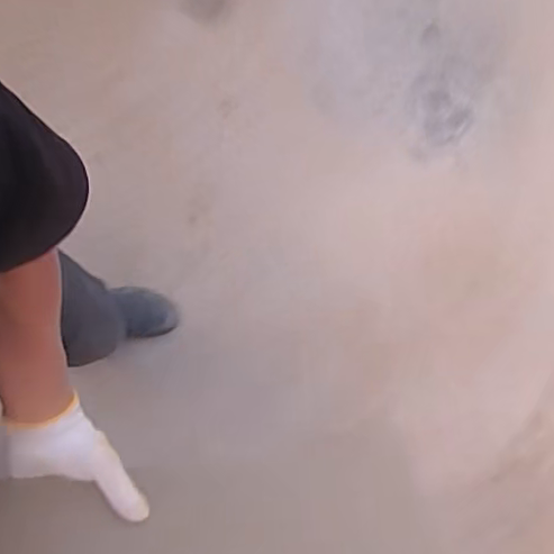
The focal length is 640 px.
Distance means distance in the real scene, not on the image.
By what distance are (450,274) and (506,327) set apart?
16.4cm

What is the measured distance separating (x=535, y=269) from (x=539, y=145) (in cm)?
30.6

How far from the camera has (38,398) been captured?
1.899 ft

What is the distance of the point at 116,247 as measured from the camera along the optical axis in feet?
4.59

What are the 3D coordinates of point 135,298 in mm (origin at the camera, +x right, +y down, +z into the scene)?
(-308, 39, 1401)

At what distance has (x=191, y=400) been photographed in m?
1.39

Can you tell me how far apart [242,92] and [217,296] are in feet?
1.59

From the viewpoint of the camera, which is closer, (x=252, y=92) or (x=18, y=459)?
(x=18, y=459)

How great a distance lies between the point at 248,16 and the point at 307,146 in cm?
35.7

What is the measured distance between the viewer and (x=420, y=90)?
150.9 cm

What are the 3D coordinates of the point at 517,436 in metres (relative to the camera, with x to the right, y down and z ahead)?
(0.515, 0.332, 1.453)

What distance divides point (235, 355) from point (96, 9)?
87.4cm

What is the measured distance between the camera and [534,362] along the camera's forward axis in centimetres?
145.4

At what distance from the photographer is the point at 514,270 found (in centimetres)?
146.7

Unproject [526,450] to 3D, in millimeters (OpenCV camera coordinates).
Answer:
(530, 358, 1446)

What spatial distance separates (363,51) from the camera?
1.51 m

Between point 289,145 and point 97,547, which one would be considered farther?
point 289,145

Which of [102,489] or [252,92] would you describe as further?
[252,92]

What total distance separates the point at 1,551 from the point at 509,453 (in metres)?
1.14

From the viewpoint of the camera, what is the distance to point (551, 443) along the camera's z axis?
144.2 cm

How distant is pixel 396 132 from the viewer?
1.51m
